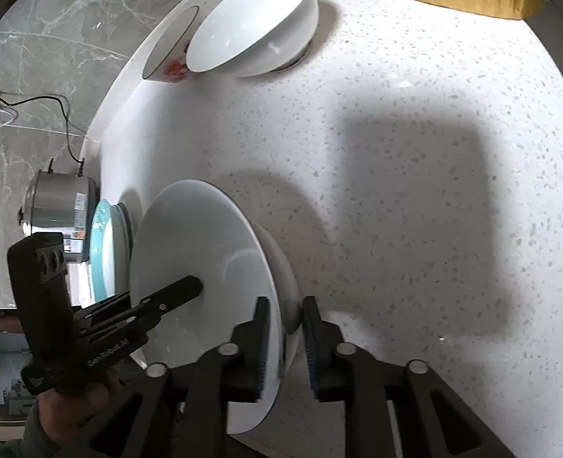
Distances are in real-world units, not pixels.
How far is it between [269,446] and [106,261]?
1.221ft

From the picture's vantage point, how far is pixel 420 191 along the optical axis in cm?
10.9

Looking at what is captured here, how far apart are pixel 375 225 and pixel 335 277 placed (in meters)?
0.037

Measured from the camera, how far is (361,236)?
0.125 m

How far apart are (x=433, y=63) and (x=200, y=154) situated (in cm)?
20.9

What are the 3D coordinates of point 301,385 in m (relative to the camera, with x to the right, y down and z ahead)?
(0.014, 0.104, 0.135)

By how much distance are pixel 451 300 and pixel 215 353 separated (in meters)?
0.111

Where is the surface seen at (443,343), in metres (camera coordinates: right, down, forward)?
(0.084, 0.058, 0.093)

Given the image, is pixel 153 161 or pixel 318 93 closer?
pixel 318 93

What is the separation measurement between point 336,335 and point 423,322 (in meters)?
0.052

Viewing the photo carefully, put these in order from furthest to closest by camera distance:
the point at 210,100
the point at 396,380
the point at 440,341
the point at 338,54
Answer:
the point at 210,100 > the point at 338,54 > the point at 440,341 > the point at 396,380

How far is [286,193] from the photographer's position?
156 mm

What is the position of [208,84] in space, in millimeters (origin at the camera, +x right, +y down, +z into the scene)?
(-77, -155, 215)

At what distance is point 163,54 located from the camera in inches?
8.40

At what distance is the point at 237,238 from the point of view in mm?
169

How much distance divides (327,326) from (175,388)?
66 mm

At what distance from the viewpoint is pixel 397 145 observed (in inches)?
4.59

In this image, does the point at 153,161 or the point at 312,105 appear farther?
the point at 153,161

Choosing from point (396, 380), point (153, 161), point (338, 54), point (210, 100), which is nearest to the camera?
point (396, 380)

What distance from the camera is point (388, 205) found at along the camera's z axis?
0.118m

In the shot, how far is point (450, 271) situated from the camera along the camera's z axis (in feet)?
0.317

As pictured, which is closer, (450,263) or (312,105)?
(450,263)

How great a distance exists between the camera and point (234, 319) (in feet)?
0.555
